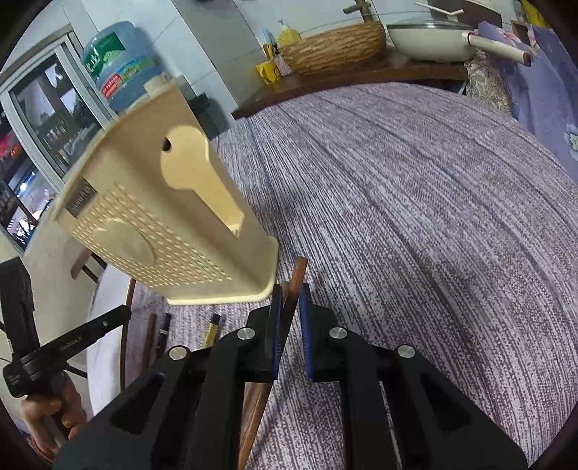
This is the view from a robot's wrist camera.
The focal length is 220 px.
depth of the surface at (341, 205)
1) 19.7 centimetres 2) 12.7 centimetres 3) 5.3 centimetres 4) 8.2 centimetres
1)
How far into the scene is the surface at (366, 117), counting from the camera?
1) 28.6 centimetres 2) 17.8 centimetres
1)
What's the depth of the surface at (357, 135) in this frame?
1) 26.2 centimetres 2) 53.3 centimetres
1)
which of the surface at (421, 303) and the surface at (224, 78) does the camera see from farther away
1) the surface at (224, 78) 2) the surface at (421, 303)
1)
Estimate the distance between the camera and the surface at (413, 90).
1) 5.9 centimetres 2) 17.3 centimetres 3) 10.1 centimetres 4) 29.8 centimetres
4)
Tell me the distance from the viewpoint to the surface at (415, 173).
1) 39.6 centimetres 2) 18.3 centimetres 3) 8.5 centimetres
2)
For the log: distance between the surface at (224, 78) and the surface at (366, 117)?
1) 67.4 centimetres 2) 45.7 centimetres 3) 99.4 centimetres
1)
